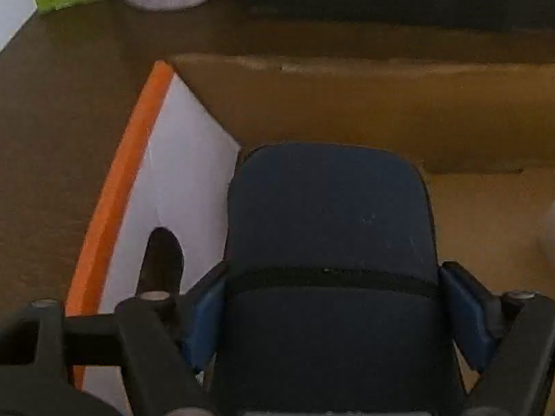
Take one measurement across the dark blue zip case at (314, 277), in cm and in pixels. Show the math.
True span ≈ 5.8 cm
Endpoints: (224, 278), (439, 277)
Apparent span = √((439 − 224)² + (278 − 277)²) = 215 px
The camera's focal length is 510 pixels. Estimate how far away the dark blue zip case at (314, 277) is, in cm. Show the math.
Depth = focal length × true span ÷ apparent span = 510 × 5.8 ÷ 215 = 13.8 cm
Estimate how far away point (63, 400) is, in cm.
5.7
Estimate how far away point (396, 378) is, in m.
0.11
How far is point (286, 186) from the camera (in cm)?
15.5
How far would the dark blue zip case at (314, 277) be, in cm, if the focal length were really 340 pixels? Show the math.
Depth = focal length × true span ÷ apparent span = 340 × 5.8 ÷ 215 = 9.2 cm
